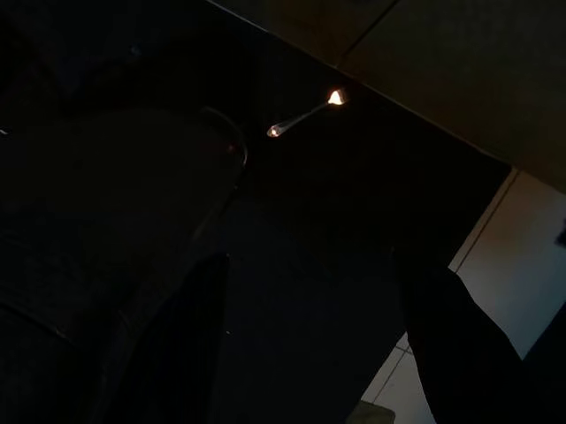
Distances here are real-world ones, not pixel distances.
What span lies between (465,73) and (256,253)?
0.418 meters

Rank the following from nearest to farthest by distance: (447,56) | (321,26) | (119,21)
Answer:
(447,56)
(321,26)
(119,21)

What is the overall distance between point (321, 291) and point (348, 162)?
0.744 ft

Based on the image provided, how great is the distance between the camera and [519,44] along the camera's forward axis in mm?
219

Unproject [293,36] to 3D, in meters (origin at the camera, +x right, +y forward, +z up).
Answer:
(0.011, 0.453, 0.215)

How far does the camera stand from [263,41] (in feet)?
1.817

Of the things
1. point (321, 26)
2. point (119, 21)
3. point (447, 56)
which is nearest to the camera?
point (447, 56)

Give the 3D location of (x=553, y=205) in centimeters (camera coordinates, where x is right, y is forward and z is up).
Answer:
(47.3, 62.8, 0.1)

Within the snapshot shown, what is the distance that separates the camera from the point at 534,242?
0.641 m

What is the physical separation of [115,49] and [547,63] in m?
0.558

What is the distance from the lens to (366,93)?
0.570m

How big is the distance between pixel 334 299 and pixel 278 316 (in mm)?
104

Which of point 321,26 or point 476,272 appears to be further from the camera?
point 476,272

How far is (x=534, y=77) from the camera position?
0.807 feet

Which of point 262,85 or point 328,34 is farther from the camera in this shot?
point 262,85

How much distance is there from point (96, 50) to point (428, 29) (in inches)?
19.76

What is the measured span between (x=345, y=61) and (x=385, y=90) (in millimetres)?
73

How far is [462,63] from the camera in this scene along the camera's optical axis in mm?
282

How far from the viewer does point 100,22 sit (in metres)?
0.545

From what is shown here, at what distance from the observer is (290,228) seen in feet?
1.988

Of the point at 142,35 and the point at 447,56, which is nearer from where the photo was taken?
the point at 447,56

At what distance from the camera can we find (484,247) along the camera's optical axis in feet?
2.091

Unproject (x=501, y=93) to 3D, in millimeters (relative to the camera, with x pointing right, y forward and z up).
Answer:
(182, 299, 95)
